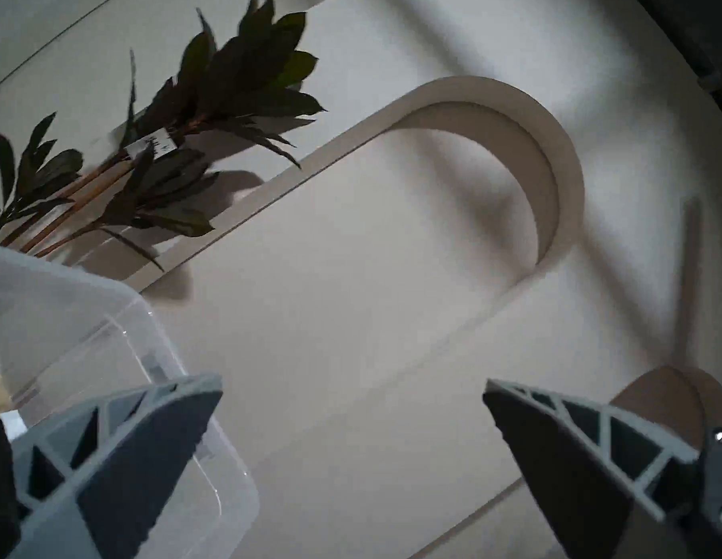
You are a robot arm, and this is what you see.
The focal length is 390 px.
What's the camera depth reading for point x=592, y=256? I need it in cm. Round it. approx. 130 centimetres
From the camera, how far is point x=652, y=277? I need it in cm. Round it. approx. 130 centimetres
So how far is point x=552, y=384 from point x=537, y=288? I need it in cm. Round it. approx. 33 centimetres
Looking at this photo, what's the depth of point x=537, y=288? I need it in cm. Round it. approx. 129 centimetres
